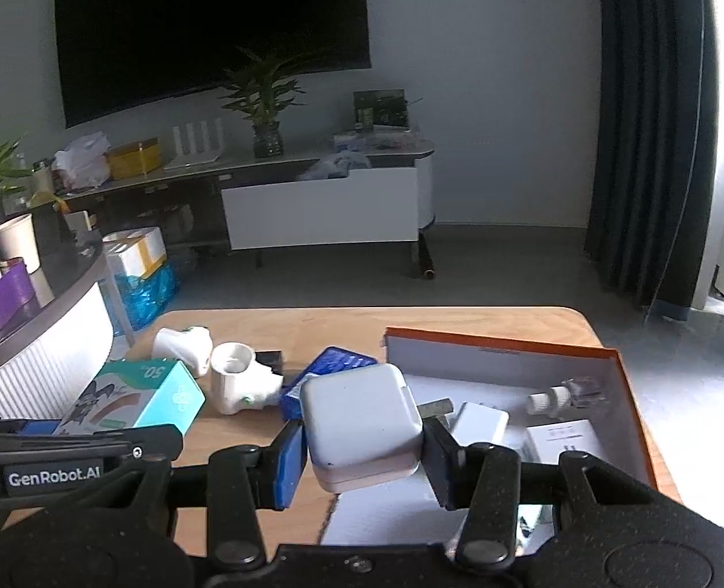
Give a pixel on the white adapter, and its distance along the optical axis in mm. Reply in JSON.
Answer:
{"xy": [358, 426], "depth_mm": 123}

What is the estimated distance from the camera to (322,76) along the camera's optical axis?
1.421 m

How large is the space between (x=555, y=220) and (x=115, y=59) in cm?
191.7

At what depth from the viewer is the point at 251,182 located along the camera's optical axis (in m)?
1.297

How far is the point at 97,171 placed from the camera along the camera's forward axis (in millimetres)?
1369

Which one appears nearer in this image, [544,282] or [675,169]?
[675,169]

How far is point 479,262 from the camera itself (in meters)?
1.491

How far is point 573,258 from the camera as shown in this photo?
148.5cm

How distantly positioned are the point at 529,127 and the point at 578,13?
20.29 inches

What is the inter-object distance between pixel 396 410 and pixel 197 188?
64.21 inches

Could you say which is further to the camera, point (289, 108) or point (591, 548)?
point (289, 108)

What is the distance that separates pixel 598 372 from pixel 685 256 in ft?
3.185

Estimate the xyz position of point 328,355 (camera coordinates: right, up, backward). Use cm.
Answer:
(-3.2, -5.7, -39.4)

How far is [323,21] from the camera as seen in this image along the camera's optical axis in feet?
4.206

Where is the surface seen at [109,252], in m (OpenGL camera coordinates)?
(-0.796, 0.145, -1.176)

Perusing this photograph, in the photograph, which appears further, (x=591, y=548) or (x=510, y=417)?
(x=510, y=417)

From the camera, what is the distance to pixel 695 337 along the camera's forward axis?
1014 mm

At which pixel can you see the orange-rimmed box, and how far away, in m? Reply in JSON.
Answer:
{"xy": [506, 352], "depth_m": 0.369}

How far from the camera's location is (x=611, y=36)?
107.5 centimetres
